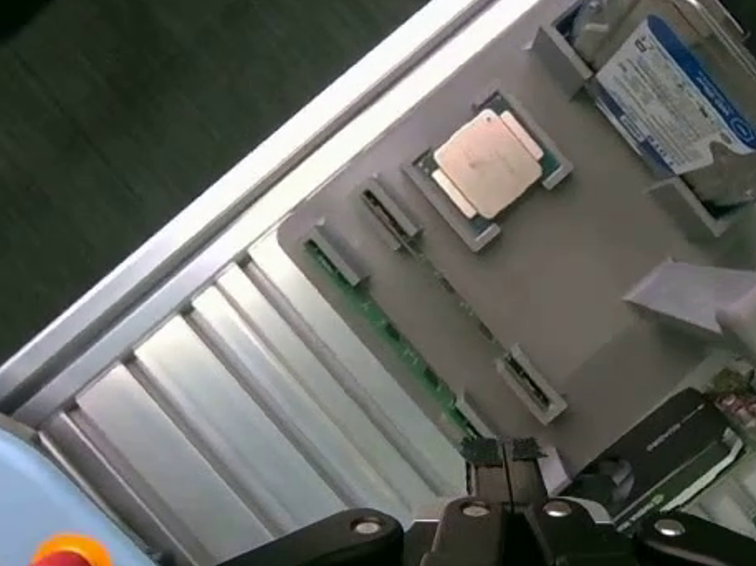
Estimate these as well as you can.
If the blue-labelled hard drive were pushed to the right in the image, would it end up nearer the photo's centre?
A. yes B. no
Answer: B
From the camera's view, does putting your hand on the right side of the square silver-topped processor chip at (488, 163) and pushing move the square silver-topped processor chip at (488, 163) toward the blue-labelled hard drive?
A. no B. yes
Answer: A
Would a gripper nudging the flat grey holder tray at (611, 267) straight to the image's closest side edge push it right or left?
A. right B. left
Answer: A
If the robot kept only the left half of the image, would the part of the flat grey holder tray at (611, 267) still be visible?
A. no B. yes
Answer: A
